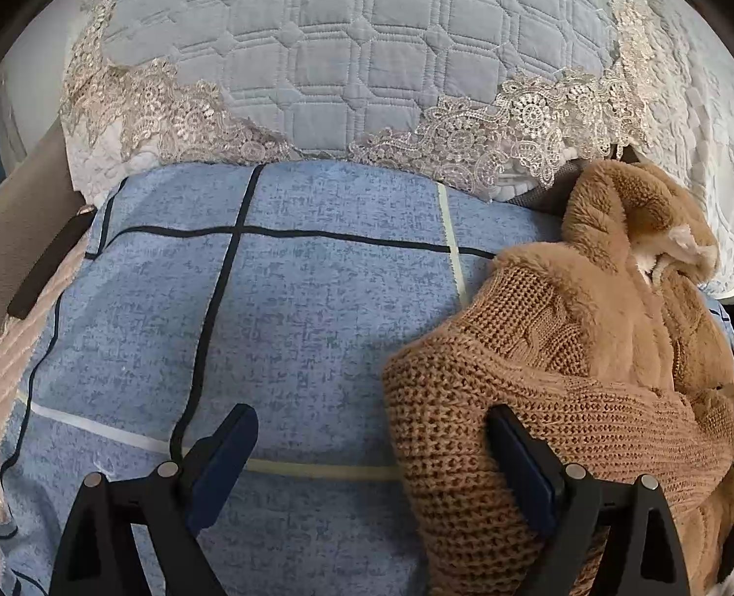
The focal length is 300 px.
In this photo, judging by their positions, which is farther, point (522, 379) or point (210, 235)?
point (210, 235)

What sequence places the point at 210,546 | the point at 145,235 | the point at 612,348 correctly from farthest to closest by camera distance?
the point at 145,235, the point at 612,348, the point at 210,546

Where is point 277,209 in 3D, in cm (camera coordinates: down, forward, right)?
(-7.0, 22.4, -7.0)

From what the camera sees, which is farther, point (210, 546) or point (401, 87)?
point (401, 87)

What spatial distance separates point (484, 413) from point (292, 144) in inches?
10.38

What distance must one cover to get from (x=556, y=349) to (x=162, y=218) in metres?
0.302

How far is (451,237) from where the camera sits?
0.233m

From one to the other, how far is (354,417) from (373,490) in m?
0.039

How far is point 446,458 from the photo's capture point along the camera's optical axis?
0.312ft

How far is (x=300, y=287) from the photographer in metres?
0.189

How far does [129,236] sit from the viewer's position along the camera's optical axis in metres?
0.194

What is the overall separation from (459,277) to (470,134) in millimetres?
134

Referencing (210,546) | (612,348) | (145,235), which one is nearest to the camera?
(210,546)

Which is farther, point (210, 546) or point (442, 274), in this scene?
point (442, 274)

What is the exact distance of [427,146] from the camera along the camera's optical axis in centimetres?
24.3

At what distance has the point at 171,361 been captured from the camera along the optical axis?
147 millimetres

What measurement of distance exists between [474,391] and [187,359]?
153 mm

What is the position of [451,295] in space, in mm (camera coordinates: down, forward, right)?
(-2, 200, 57)

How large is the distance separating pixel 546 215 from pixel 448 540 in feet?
1.028

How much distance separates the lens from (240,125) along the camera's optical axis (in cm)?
23.4

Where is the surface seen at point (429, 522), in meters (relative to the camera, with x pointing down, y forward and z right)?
(0.083, 0.088, 0.024)

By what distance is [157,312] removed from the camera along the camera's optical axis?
6.43 inches

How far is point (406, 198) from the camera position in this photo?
0.247m
